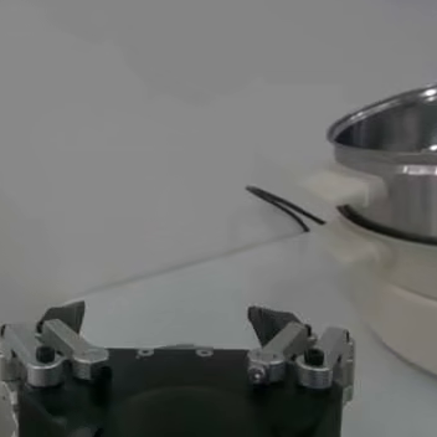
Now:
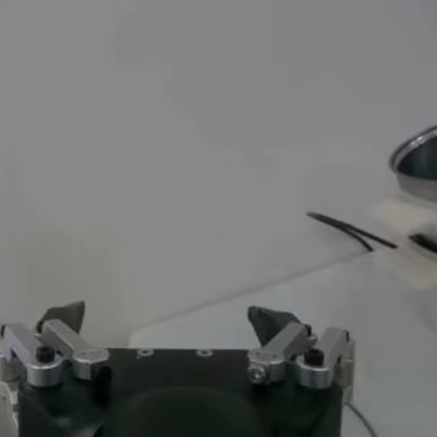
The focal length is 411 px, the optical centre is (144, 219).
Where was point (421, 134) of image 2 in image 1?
[361, 110]
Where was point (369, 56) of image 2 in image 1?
[320, 30]
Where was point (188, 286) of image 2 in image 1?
[121, 257]
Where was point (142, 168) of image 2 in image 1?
[78, 128]
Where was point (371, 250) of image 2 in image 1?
[306, 228]
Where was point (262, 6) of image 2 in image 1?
out of view
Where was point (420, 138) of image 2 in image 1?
[360, 114]
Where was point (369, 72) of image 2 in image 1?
[319, 47]
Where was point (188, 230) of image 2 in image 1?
[124, 198]
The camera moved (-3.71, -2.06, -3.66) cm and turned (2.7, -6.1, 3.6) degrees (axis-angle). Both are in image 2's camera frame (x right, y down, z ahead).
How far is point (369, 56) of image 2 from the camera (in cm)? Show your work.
Same point in image 1: (320, 30)
Lens distortion: small
Without the rotation = (320, 30) rotated by (-2.7, 6.1, -3.6) degrees = (358, 32)
Parallax in y = 32 - 56 = -24 px
Pixels from centre = 32 - 219 = -187 px
Depth = (focal length * move down - pixels from centre * move ahead) / parallax = (411 * (-2.06) - (-187) * (-3.66)) / (-24) = (-846.66 - 684.42) / (-24) = -1531.08 / (-24) = 63.8 cm
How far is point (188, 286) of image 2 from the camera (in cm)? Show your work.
Same point in image 1: (121, 257)
Lens distortion: small
Without the rotation = (121, 257) rotated by (-2.7, 6.1, -3.6) degrees = (168, 277)
Parallax in x = 168 - 188 = -20 px
Pixels from centre = 168 - 144 = 24 px
Depth = (focal length * move right - pixels from centre * move ahead) / parallax = (411 * (-3.71) - 24 * (-3.66)) / (-20) = (-1524.81 - (-87.84)) / (-20) = -1436.97 / (-20) = 71.8 cm
